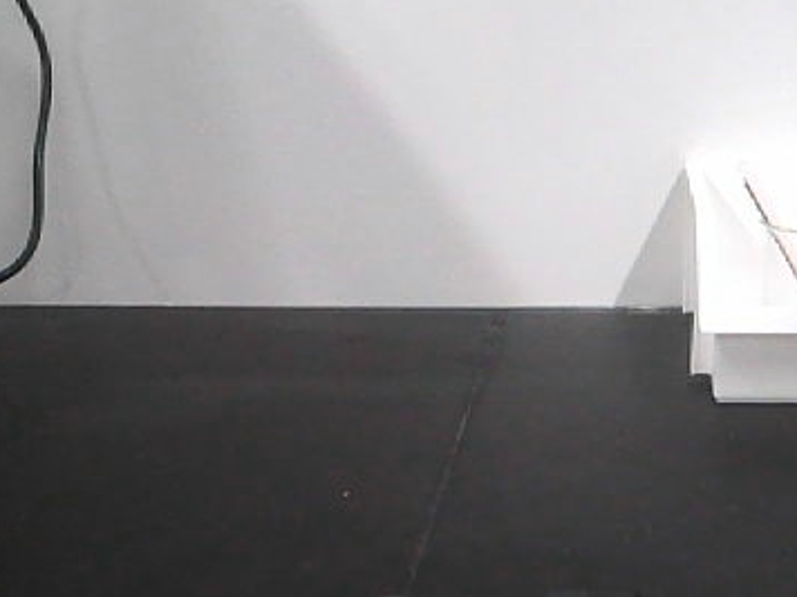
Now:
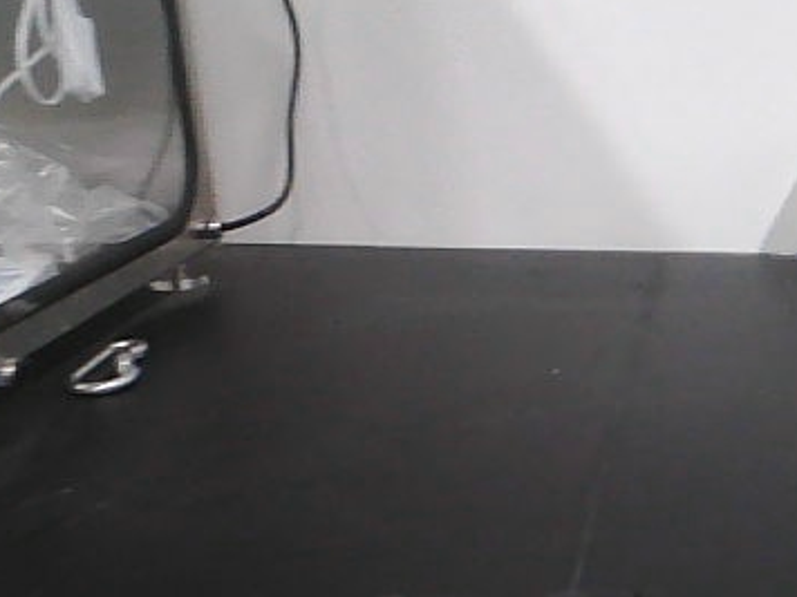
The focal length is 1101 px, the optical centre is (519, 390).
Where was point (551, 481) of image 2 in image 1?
out of view
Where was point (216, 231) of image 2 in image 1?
out of view
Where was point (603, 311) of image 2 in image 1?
[421, 396]
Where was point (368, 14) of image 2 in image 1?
[133, 28]
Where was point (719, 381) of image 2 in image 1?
[553, 501]
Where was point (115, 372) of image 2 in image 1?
out of view
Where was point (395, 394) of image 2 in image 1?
[124, 540]
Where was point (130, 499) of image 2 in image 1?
out of view
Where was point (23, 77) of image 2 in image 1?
out of view
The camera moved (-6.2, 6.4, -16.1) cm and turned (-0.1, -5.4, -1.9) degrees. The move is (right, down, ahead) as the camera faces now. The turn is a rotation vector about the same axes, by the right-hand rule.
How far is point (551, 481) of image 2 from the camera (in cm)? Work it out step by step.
Match in image 1: out of view, so can't triangulate
Estimated depth ≈ 59.3 cm
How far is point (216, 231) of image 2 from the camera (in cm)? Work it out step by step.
Match in image 1: out of view, so can't triangulate
Estimated depth ≈ 96.0 cm
